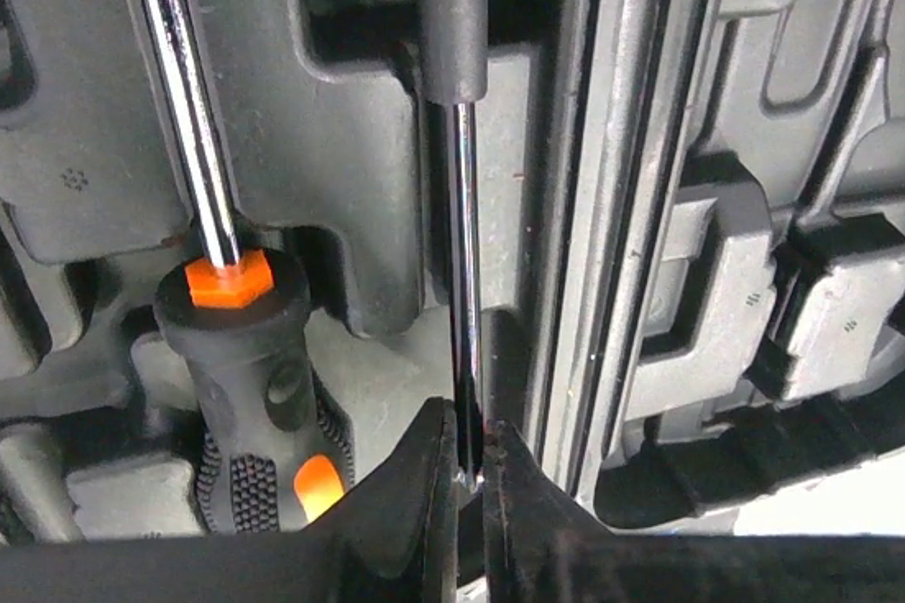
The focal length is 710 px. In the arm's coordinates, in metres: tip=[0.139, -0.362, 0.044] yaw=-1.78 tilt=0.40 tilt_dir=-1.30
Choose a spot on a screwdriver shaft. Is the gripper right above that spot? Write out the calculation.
Screwdriver shaft: at (462, 253)
Going straight down, the gripper lands at: (450, 379)
Error right in the picture ≈ -0.003 m
Error up in the picture ≈ 0.045 m
Picture right, in the arm's axes = (cos(yaw), sin(yaw)) = (cos(-1.78), sin(-1.78)) = (-0.208, -0.978)
Picture up, in the arm's axes = (-sin(yaw), cos(yaw)) = (0.978, -0.208)
Move = error right × picture right + error up × picture up = -0.003 × (-0.208, -0.978) + 0.045 × (0.978, -0.208) = (0.045, -0.006) m
New position = tip + move = (0.139, -0.362) + (0.045, -0.006) = (0.184, -0.368) m
Distance to move = √(0.045² + (-0.006)²) = 0.045 m
Lined up (within 0.02 m)? 0.045 ≥ 0.02, so no
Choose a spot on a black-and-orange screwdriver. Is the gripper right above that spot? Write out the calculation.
Black-and-orange screwdriver: at (255, 393)
Going straight down, the gripper lands at: (450, 379)
Error right in the picture ≈ -0.041 m
Error up in the picture ≈ 0.024 m
Picture right, in the arm's axes = (cos(yaw), sin(yaw)) = (cos(-1.78), sin(-1.78)) = (-0.208, -0.978)
Picture up, in the arm's axes = (-sin(yaw), cos(yaw)) = (0.978, -0.208)
Move = error right × picture right + error up × picture up = -0.041 × (-0.208, -0.978) + 0.024 × (0.978, -0.208) = (0.032, 0.035) m
New position = tip + move = (0.139, -0.362) + (0.032, 0.035) = (0.171, -0.327) m
Distance to move = √(0.032² + 0.035²) = 0.047 m
Lined up (within 0.02 m)? 0.047 ≥ 0.02, so no
